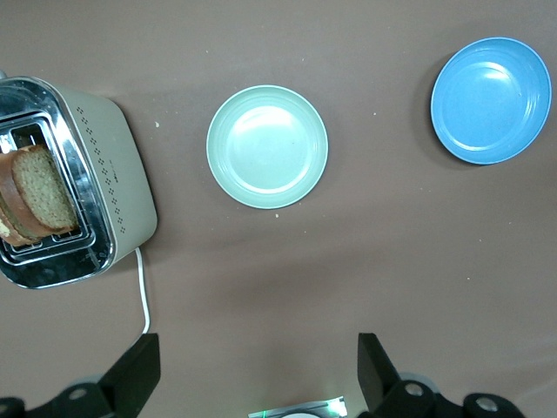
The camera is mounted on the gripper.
Query: How much should the hand move in the plane at right angles to the fingers to point right at the toaster at pixel (x=83, y=130)? (Unit: cm)
Result: Move 23.2 cm to the left and 14.1 cm up.
Query: What's the image-vertical offset of the pale green plate at pixel (x=267, y=147) from the gripper's line in the wrist camera? (Unit: cm)
Result: Target offset 13.6 cm up.
Query: Give the along-axis distance from the fingertip plane to the pale green plate at pixel (x=267, y=147). (Unit: cm)
Result: 41.7 cm ahead.
Query: How far is the toaster at pixel (x=83, y=130) beyond where the jaws currently end, along the gripper axis? (Unit: cm)
Result: Still 25.9 cm.
